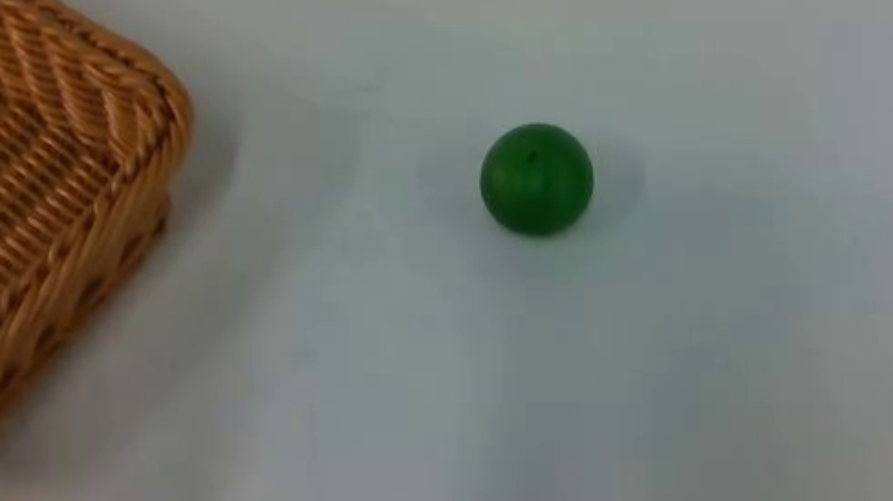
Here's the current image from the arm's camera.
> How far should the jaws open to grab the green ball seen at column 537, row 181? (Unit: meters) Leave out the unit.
0.044
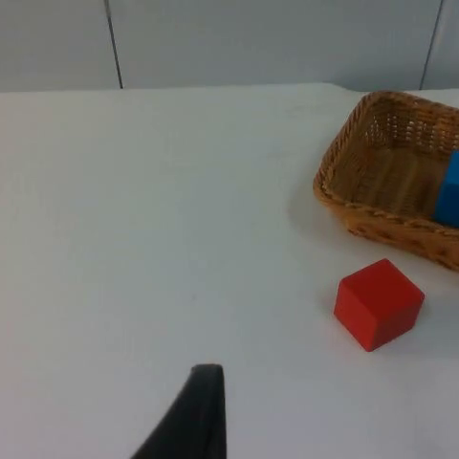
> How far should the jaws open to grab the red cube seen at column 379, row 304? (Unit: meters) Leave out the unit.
0.066
